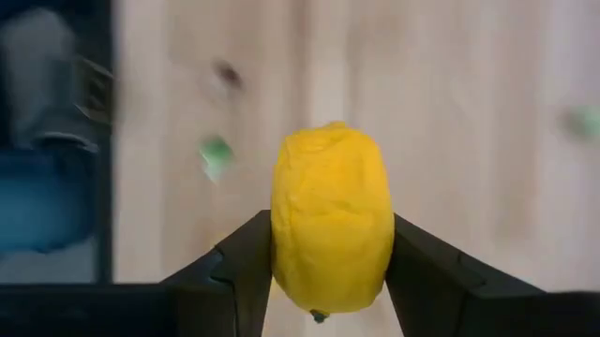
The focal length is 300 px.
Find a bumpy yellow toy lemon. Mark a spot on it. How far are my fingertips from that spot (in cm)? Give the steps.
Where the fingertips would meet: pixel (332, 222), depth ≈ 10.9 cm
Bumpy yellow toy lemon: pixel (332, 213), depth ≈ 8.2 cm
Forward = object depth - fingertip depth = 8.2 - 10.9 = -2.7 cm
Right of the fingertips ≈ -0.3 cm
Down from the fingertips ≈ -0.7 cm
Total distance = √(forward² + right² + down²) = √((-2.7)² + (-0.3)² + (-0.7)²) = 2.8 cm
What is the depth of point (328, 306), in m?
0.087
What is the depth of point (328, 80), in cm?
29.5
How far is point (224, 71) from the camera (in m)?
0.292
